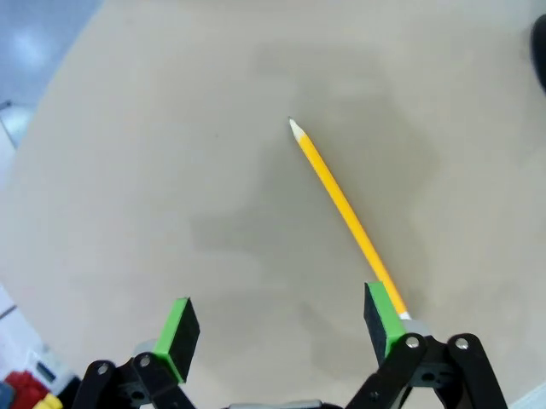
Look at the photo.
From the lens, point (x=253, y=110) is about 20.0cm away.
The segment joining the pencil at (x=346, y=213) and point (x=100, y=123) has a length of 20.9cm.
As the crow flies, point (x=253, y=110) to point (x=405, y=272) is 16.1cm.
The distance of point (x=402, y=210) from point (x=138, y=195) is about 20.2cm.
